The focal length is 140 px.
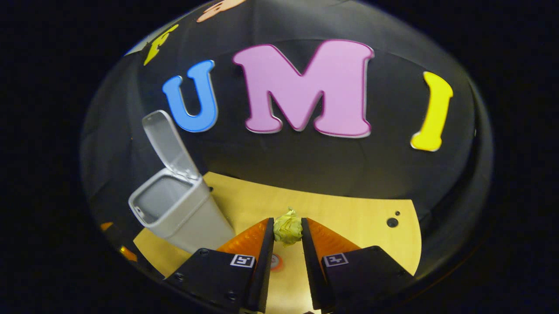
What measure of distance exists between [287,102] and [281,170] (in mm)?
301

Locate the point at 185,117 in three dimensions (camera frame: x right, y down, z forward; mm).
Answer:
(-407, -213, 459)

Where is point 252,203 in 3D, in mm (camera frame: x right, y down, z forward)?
(-121, 205, 558)

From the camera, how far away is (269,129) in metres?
0.42

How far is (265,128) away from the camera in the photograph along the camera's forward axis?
0.42m

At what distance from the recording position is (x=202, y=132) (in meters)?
0.50

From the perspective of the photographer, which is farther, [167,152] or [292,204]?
[292,204]

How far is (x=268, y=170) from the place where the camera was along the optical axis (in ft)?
1.85

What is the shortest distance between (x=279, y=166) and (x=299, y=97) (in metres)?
0.30

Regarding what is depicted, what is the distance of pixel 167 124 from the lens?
0.650 ft

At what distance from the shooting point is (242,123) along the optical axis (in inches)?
16.71

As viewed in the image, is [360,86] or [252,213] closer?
[360,86]

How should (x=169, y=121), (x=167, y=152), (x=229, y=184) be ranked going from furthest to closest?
1. (x=229, y=184)
2. (x=167, y=152)
3. (x=169, y=121)

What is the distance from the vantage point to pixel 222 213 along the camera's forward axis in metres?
0.51

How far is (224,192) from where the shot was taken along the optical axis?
2.038ft

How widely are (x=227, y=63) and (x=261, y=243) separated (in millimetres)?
470

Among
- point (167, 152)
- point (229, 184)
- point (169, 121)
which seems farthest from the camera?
point (229, 184)

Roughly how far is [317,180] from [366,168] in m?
0.20

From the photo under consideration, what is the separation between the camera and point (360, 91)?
0.26 metres

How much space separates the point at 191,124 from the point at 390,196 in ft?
3.09

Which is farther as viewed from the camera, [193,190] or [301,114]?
[301,114]

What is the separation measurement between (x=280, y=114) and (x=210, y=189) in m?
0.54

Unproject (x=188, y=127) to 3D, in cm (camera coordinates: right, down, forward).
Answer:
(-41.0, -17.1, 49.7)
